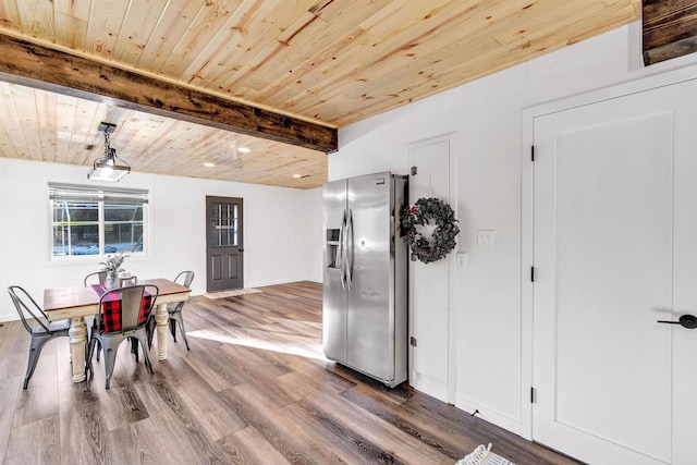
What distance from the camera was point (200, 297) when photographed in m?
6.54

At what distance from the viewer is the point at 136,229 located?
20.1 ft

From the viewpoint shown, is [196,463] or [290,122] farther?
[290,122]

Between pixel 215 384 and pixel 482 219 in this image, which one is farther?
pixel 215 384

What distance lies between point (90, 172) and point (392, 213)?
3211 mm

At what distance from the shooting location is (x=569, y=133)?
77.8 inches

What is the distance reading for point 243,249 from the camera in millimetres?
7488

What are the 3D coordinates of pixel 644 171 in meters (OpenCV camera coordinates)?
(1.63, -0.34, 1.72)

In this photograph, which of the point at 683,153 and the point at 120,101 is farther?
the point at 120,101

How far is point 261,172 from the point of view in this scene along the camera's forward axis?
239 inches

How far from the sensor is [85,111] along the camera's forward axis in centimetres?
285

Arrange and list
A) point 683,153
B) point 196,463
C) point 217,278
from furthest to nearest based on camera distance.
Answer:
point 217,278
point 196,463
point 683,153

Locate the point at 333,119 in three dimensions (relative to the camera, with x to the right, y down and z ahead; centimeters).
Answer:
(-15, -119, 329)

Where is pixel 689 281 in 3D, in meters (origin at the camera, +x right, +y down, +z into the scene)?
(1.75, 0.25, 1.60)

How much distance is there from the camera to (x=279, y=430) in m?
2.24

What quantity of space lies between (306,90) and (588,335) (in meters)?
2.66

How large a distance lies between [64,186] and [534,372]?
7.05 meters

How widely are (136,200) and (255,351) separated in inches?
169

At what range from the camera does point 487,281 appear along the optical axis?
235 centimetres

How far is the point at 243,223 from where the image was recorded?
295 inches

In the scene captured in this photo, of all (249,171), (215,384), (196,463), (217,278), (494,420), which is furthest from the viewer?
(217,278)

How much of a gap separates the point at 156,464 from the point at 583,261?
2901mm

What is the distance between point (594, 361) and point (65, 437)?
3.49 metres
